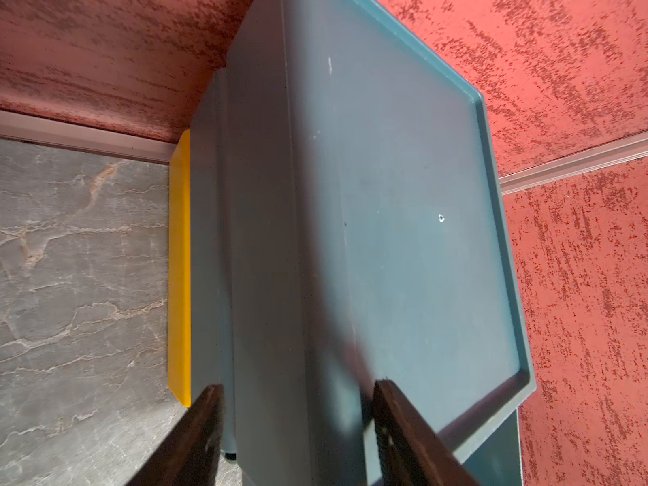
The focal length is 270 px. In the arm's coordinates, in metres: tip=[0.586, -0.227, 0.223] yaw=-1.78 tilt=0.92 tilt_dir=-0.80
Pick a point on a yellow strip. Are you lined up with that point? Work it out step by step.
Yellow strip: pixel (179, 318)
Spot straight below the gripper: (299, 395)
Offset right in the picture ≈ -0.006 m
Offset up in the picture ≈ 0.024 m
Picture right, in the arm's axes = (cos(yaw), sin(yaw)) = (cos(-1.78), sin(-1.78)) = (-0.208, -0.978)
Picture up, in the arm's axes = (-sin(yaw), cos(yaw)) = (0.978, -0.208)
Move = offset right * picture right + offset up * picture up = -0.006 * (-0.208, -0.978) + 0.024 * (0.978, -0.208) = (0.025, 0.001) m
New position = tip + move = (0.586, -0.227) + (0.025, 0.001) = (0.611, -0.226) m
Distance to move = sqrt(0.025^2 + 0.001^2) = 0.025 m
Lined up (within 0.02 m)? 0.025 >= 0.02, so no
